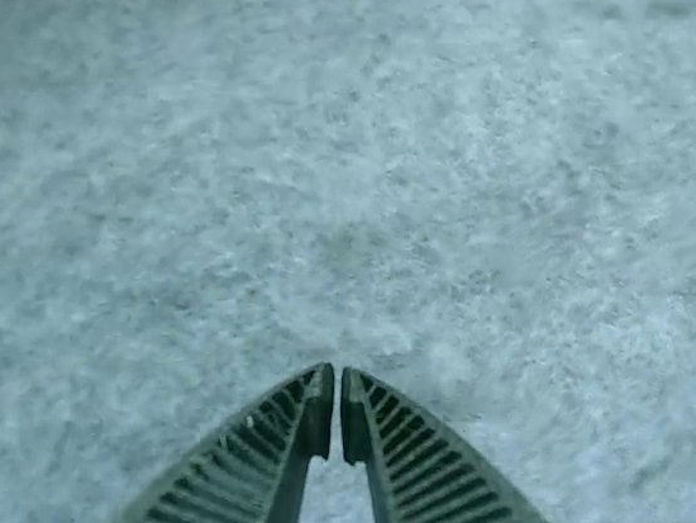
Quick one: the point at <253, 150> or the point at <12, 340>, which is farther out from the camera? the point at <253, 150>
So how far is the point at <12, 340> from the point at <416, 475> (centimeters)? approx. 13.6 cm
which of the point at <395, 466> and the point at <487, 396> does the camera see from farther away the point at <487, 396>
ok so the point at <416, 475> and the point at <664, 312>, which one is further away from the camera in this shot the point at <664, 312>
